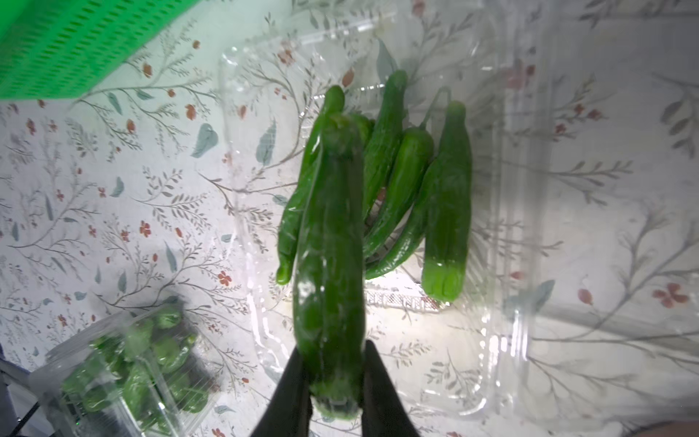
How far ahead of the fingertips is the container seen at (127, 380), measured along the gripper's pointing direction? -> 2.8 in.
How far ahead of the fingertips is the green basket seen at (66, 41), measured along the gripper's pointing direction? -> 5.4 in.
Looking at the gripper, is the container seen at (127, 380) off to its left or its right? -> Left.
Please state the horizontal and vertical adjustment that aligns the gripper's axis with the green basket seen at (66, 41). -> Left 7.4 in, up 4.4 in.
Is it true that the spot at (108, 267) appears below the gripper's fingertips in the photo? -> No.
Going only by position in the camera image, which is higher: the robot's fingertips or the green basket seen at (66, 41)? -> The green basket seen at (66, 41).
